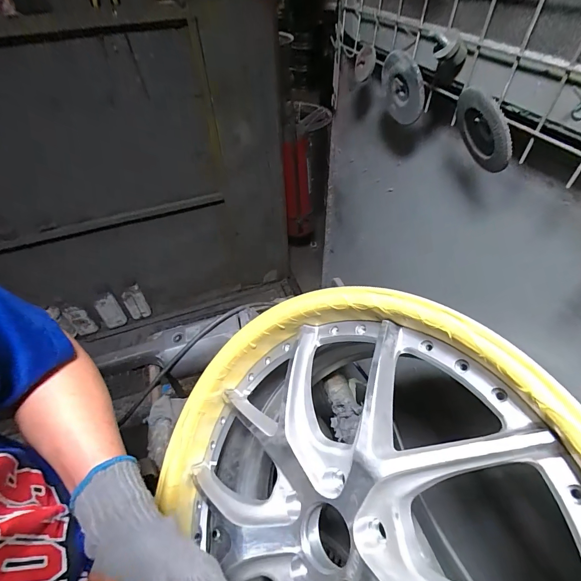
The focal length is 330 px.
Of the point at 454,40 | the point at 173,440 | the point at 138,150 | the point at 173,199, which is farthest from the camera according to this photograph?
the point at 173,199

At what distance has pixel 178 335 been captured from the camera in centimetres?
62.0

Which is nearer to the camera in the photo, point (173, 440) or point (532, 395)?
point (532, 395)

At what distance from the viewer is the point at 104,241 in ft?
5.370

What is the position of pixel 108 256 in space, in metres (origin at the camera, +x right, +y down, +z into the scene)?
(-0.930, -0.173, 1.668)

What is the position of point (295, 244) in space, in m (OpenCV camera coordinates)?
(0.025, -0.263, 1.899)

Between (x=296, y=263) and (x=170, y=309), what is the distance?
76.9cm

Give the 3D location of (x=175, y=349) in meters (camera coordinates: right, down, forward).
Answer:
(-0.214, 0.110, 0.609)

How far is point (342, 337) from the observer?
1.378ft

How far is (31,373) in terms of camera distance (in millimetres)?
299

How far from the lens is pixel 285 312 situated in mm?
434

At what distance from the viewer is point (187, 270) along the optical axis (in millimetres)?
1711

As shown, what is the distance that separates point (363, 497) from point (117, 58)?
1160 millimetres

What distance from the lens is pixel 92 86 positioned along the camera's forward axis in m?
0.909

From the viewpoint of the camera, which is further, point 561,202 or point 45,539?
point 561,202

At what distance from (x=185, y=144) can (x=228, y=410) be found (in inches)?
39.21

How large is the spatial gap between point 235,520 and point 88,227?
1168 mm

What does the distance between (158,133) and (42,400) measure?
100.9 centimetres

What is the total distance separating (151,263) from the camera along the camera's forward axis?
1.702 m

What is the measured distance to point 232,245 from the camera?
160.7cm

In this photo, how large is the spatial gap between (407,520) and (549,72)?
44.9 cm

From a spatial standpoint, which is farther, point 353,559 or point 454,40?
point 454,40

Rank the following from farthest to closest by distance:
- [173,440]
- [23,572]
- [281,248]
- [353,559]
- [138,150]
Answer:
[281,248] > [138,150] > [173,440] > [353,559] > [23,572]
